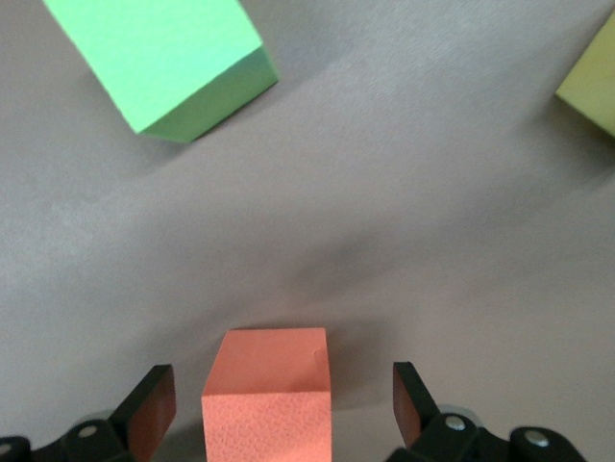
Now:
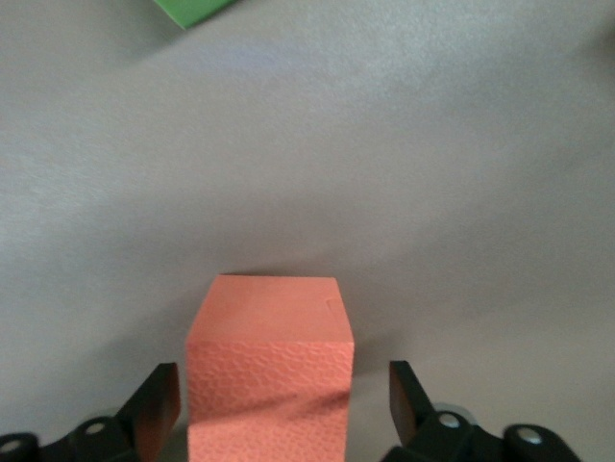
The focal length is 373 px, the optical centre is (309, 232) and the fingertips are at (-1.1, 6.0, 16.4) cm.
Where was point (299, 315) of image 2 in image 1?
[291, 367]
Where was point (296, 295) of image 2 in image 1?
[291, 347]
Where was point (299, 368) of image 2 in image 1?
[288, 413]
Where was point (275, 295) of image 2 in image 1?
[273, 348]
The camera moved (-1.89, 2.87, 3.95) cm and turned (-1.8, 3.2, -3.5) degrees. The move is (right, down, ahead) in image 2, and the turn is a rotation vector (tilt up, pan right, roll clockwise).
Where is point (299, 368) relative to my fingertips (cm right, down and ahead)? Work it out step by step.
Match in image 1: (288, 413)
Lens distortion: small
Without the rotation = (288, 413) rotated by (1.8, -3.2, 3.5) degrees = (257, 397)
Shift in x = 257 - 299 = -42 px
Pixels from centre = 257 - 309 = -52 px
Depth = (focal length * move right - pixels from centre * move ahead) / shift = (373 * (-1.89) - (-52) * 3.95) / (-42) = (-704.97 - (-205.4)) / (-42) = -499.57 / (-42) = 11.9 cm
Right of the camera = (x - centre x) * depth / focal length = (299 - 309) * 11.9 / 373 = -0.3 cm
Down from the camera = (y - centre y) * depth / focal length = (368 - 232) * 11.9 / 373 = 4.3 cm
Offset = (right, down, depth) - fingertips = (-0.3, 4.3, 11.9) - (-1.1, 6.0, 16.4) = (0.8, -1.7, -4.5) cm
Is that point where the fingertips would close? no
